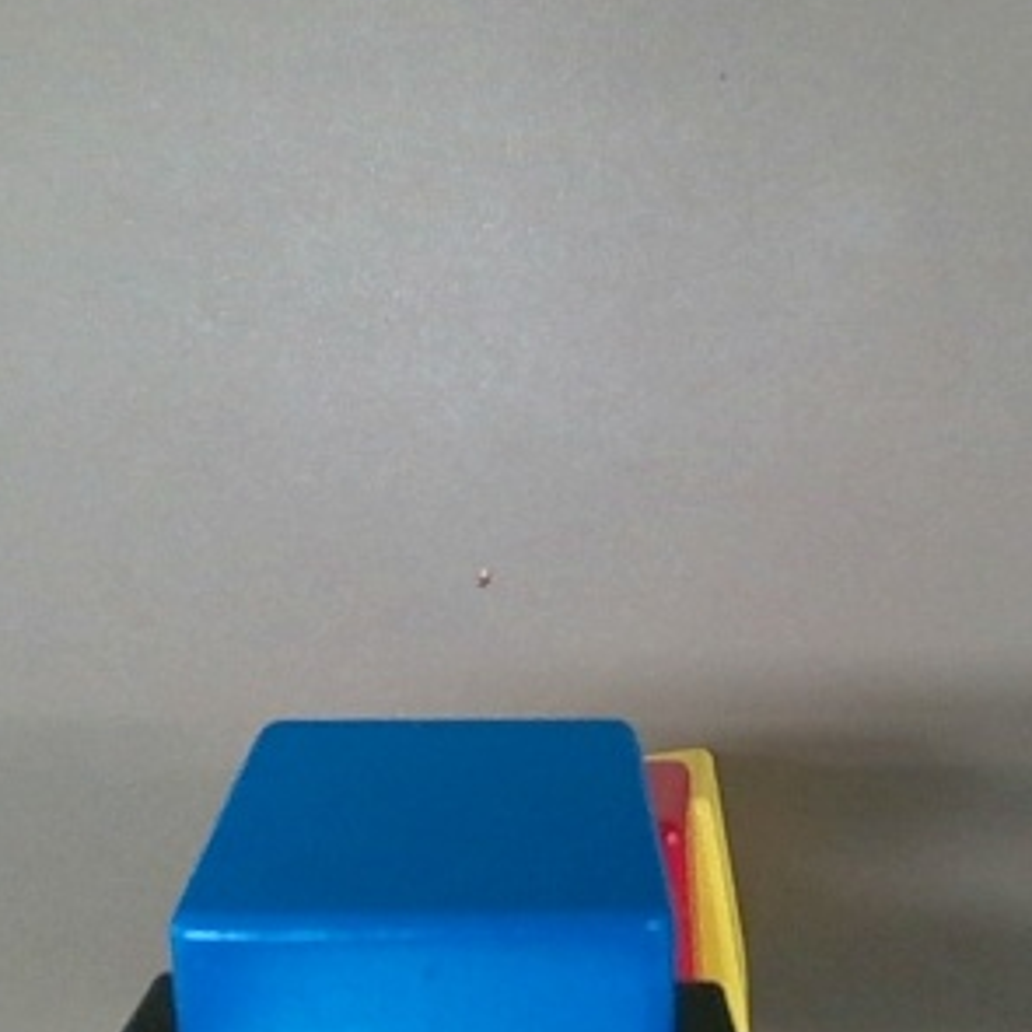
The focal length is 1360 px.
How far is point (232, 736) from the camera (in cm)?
31.5
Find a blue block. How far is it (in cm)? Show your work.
Position in the image: (425, 928)
Edge pixels: (180, 1021), (673, 1021)
Size in pixels = 673 - 180 = 493 px
True size: about 4.8 cm
Distance = focal length * true size / size in pixels = 1360 * 4.8 / 493 = 13.2 cm
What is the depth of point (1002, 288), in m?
0.288
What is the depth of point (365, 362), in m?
0.306
